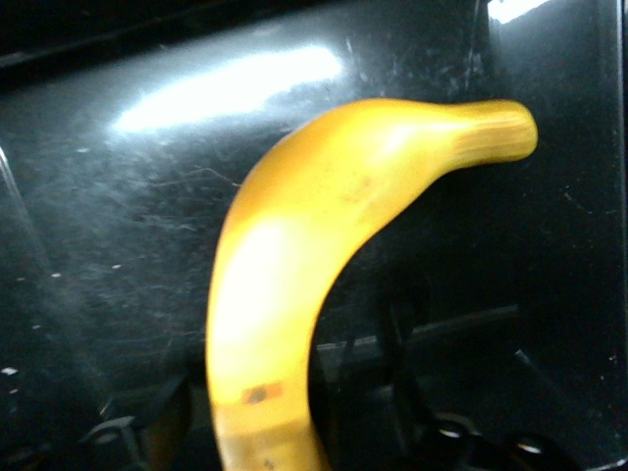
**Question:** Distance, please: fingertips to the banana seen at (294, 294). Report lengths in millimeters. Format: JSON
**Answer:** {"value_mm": 75}

